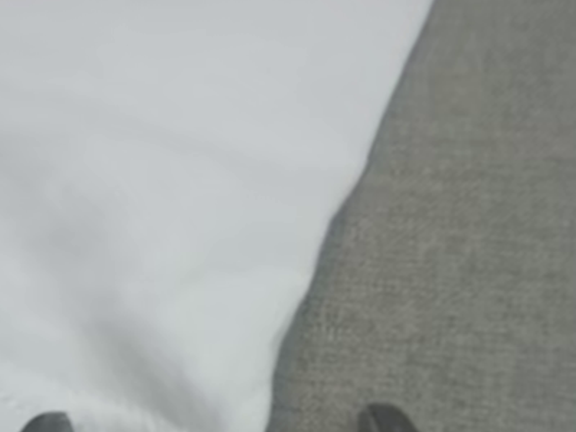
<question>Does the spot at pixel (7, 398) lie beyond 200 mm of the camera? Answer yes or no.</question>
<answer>No</answer>
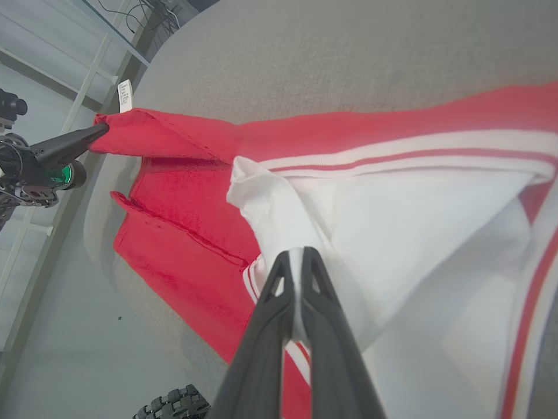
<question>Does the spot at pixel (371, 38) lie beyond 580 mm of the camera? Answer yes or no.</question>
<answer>No</answer>
